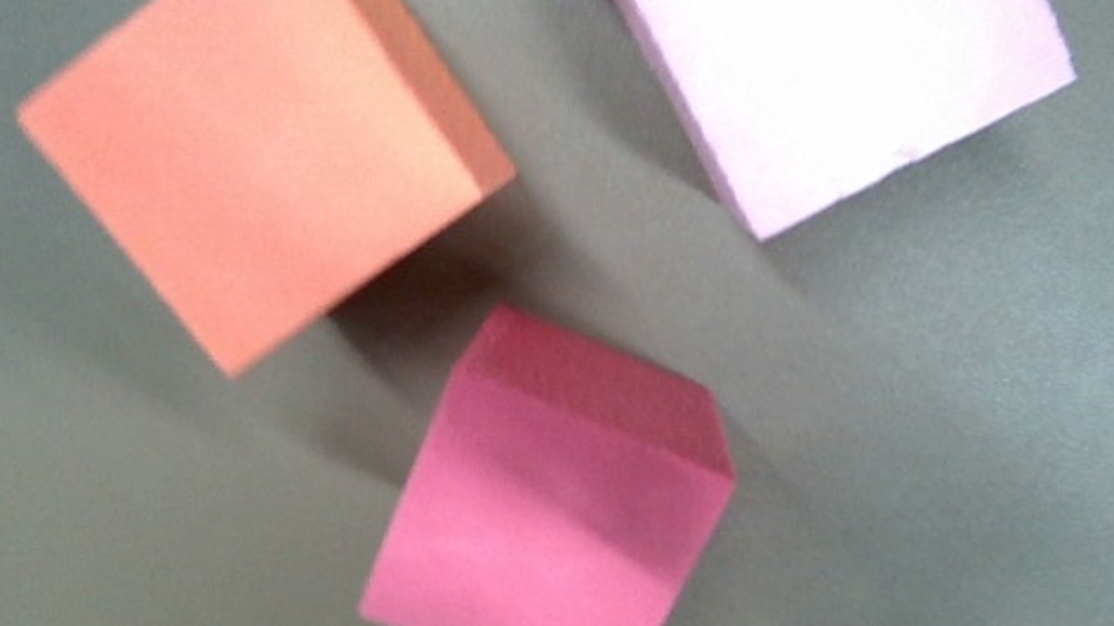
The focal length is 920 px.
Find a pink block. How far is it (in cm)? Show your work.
Location: (566, 493)
Edges: (420, 455), (693, 566)
Size in the image = √((693 − 420)² + (566 − 455)²) = 295 px
Physical size ≈ 5.9 cm
Depth = focal length × physical size ÷ size in the image = 920 × 5.9 ÷ 295 = 18.4 cm
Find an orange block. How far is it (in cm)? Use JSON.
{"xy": [269, 135], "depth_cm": 16.2}
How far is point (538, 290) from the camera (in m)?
0.23
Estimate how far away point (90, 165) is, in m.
0.16
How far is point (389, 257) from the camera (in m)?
0.17
